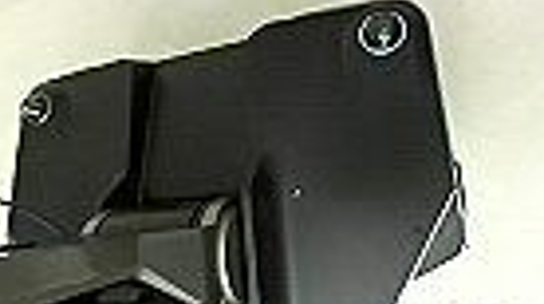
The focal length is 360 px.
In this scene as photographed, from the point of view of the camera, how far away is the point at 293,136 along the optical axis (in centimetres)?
43.0

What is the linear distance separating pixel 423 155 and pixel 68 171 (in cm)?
49.6

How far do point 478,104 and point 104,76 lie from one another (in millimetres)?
627

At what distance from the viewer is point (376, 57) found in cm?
42.2

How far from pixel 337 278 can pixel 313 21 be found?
310 mm

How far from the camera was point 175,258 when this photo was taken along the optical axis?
0.315m

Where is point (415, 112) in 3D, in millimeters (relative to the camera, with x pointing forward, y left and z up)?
(398, -162, 44)

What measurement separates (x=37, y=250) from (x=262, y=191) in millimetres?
236

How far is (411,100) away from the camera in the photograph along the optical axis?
402 mm

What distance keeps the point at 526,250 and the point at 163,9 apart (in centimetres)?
89.3

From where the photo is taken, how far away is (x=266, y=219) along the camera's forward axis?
407 millimetres

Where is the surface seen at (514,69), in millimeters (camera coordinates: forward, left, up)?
(614, -423, 145)

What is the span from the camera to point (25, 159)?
0.580 metres

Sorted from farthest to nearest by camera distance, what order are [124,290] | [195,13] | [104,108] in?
[195,13]
[104,108]
[124,290]

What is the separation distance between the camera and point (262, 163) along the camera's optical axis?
0.430 metres

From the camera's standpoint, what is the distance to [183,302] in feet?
1.023

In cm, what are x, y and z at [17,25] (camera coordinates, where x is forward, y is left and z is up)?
(100.2, 68.9, 34.2)

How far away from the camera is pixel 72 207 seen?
0.523 meters

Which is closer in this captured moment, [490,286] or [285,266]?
[285,266]

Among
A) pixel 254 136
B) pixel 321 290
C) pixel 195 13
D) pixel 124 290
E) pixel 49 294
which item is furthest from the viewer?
pixel 195 13

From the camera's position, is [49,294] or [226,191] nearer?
[49,294]

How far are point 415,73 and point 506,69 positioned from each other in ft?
1.082

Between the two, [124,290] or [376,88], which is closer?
[124,290]
